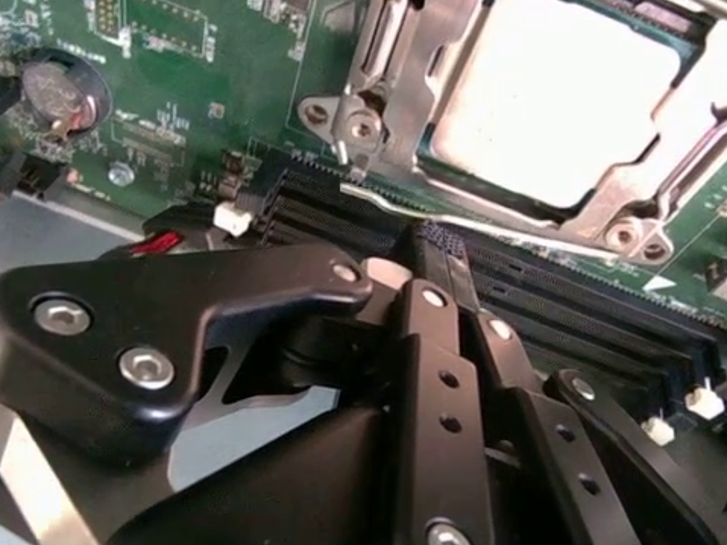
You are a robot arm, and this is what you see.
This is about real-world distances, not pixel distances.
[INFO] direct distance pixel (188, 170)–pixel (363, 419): 115 mm
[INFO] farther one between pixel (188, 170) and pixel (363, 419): Pixel (188, 170)
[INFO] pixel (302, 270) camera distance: 110 mm
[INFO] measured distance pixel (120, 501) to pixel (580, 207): 119 mm
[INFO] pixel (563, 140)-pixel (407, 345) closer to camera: Pixel (407, 345)
